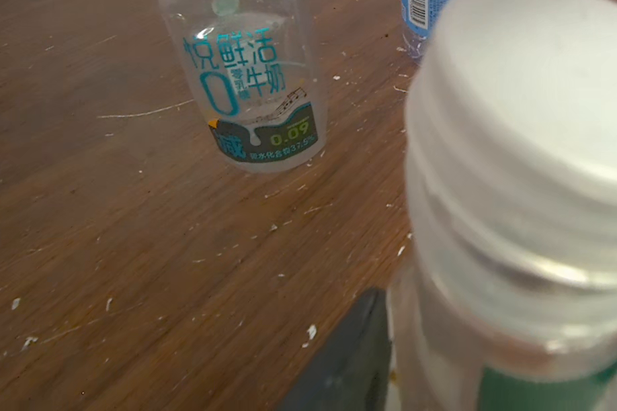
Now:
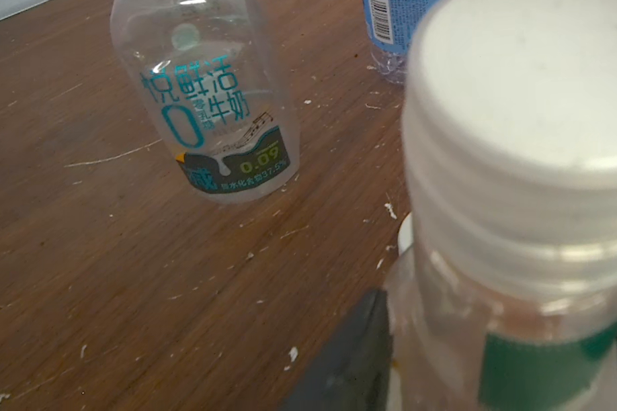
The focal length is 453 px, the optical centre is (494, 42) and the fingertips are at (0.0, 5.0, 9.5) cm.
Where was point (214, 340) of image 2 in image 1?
[235, 308]
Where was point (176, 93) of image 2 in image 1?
[216, 61]
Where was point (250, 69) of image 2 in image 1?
[289, 43]
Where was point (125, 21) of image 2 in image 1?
out of view
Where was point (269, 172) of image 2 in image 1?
[298, 147]
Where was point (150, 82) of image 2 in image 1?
[192, 47]
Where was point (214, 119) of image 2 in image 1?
[249, 90]
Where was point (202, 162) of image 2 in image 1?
[234, 130]
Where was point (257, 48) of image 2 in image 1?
[298, 23]
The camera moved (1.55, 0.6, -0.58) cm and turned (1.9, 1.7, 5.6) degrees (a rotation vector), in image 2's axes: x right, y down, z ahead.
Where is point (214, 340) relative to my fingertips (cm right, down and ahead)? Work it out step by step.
Same point in image 1: (235, 308)
Lens distortion: small
With the camera's turn undone = (235, 308) rotated by (-1.9, -1.7, -5.6) degrees = (240, 359)
Parallax in x = 240 - 214 = 26 px
Pixels from centre = 240 - 494 = -254 px
Depth = (focal length * move right - pixels from centre * move ahead) / parallax = (453 * 1.55 - (-254) * (-0.58)) / 26 = (702.15 - 147.32) / 26 = 554.83 / 26 = 21.3 cm
Right of the camera: about -13.2 cm
Down from the camera: about 13.1 cm
From the fingertips = (right, down, depth) - fingertips = (-13.2, 13.1, 21.3) - (0.0, 5.0, 9.5) = (-13.2, 8.1, 11.8) cm
Between the fingers? no
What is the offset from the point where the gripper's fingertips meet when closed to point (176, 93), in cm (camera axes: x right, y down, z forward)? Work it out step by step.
Same point in image 1: (216, 61)
Lens distortion: small
With the camera's turn undone = (216, 61) rotated by (-1.9, -1.7, -5.6) degrees = (200, 105)
Parallax in x = 200 - 176 = 24 px
Pixels from centre = 200 - 494 = -294 px
Depth = (focal length * move right - pixels from centre * move ahead) / parallax = (453 * 1.55 - (-294) * (-0.58)) / 24 = (702.15 - 170.52) / 24 = 531.63 / 24 = 22.2 cm
Right of the camera: about -15.7 cm
Down from the camera: about 2.3 cm
From the fingertips = (right, down, depth) - fingertips = (-15.7, 2.3, 22.2) - (0.0, 5.0, 9.5) = (-15.7, -2.7, 12.7) cm
Between the fingers? no
